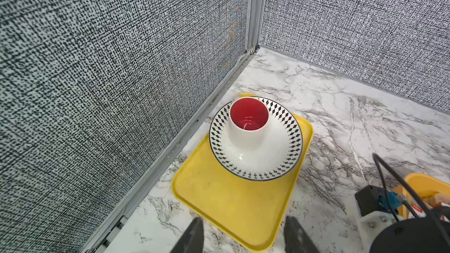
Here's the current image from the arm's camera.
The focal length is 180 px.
Q1. Which way is the red-lined cup from the gripper, left or right?
A1. right

Q2. State the lateral offset of the yellow tray at pixel x=244, y=206 with respect to the gripper tips. (in mm)
A2. right 5

Q3. find the forward offset of the yellow tray at pixel x=244, y=206 from the fingertips along the tool axis
(in mm) Just the number.
A3. 181

